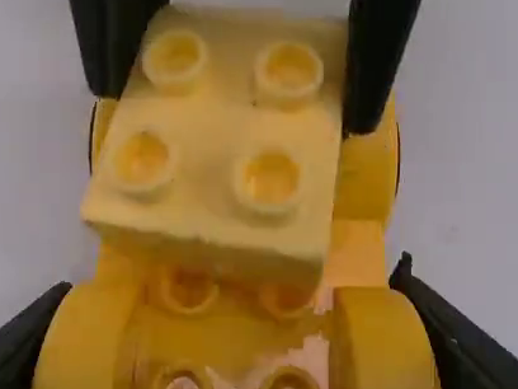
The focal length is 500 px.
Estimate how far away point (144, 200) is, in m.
0.071
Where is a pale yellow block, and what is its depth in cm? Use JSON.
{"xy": [187, 218], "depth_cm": 7.1}
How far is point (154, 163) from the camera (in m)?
0.075
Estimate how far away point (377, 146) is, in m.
0.086
